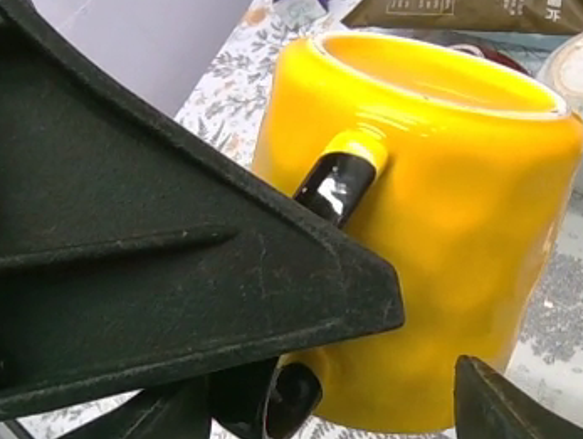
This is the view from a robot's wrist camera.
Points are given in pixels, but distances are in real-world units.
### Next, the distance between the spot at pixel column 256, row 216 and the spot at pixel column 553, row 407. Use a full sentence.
The spot at pixel column 256, row 216 and the spot at pixel column 553, row 407 sit about 320 millimeters from each other.

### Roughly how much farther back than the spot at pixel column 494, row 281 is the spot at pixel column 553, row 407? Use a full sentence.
Relative to the spot at pixel column 494, row 281, the spot at pixel column 553, row 407 is further back by 225 millimeters.

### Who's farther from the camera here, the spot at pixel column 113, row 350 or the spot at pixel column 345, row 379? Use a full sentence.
Comparing the spot at pixel column 345, row 379 and the spot at pixel column 113, row 350, the more distant object is the spot at pixel column 345, row 379.

